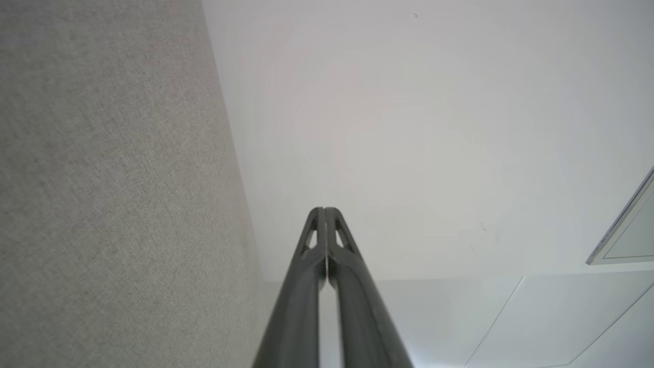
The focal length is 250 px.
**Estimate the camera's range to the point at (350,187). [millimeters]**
Roughly 682 mm from the viewpoint.

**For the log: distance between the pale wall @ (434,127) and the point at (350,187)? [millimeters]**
About 255 mm.

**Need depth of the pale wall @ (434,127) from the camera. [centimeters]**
Roughly 58.8 cm from the viewpoint.

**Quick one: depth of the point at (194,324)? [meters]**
Looks like 0.257 m.

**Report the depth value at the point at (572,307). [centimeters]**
I'd say 99.2 cm.

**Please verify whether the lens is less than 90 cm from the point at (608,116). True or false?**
true

